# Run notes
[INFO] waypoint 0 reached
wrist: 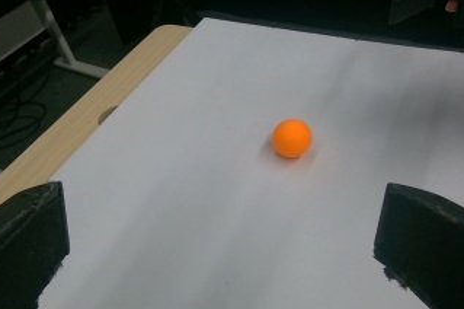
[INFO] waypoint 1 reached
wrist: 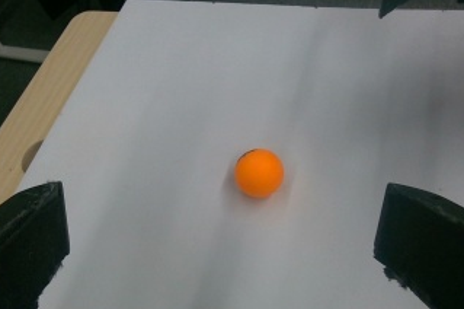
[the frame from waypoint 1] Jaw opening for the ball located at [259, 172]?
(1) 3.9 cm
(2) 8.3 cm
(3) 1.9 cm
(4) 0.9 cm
1

